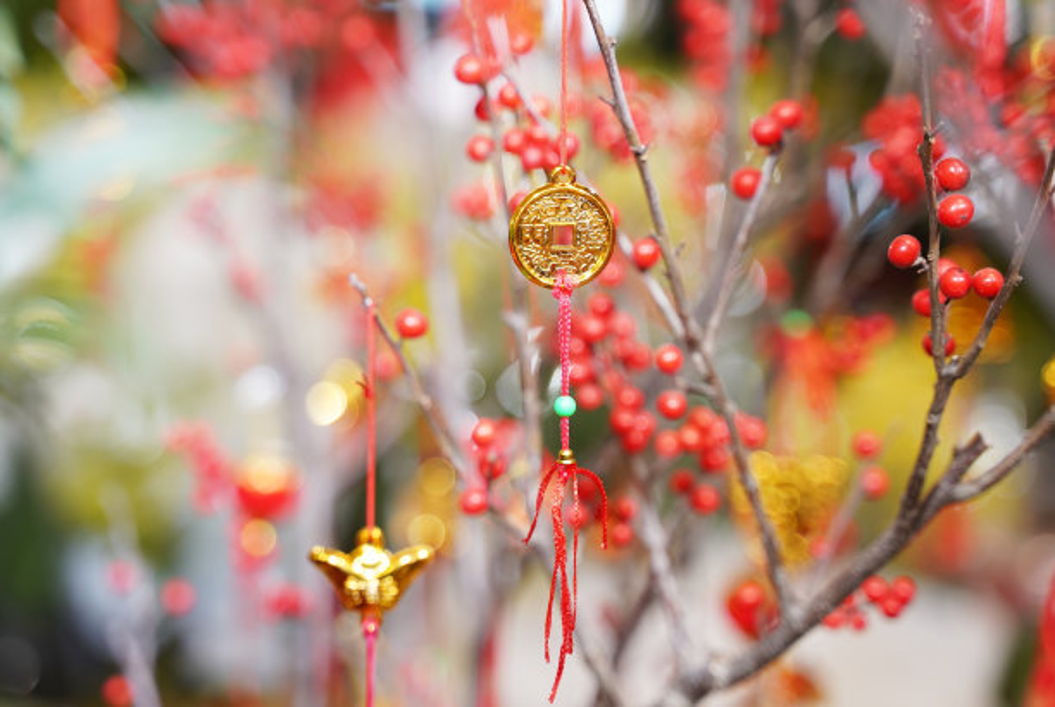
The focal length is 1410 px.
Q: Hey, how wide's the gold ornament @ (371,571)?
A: 2.5 cm or so.
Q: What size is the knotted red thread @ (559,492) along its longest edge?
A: My estimate is 8.7 cm.
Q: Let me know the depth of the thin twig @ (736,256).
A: About 33.0 cm.
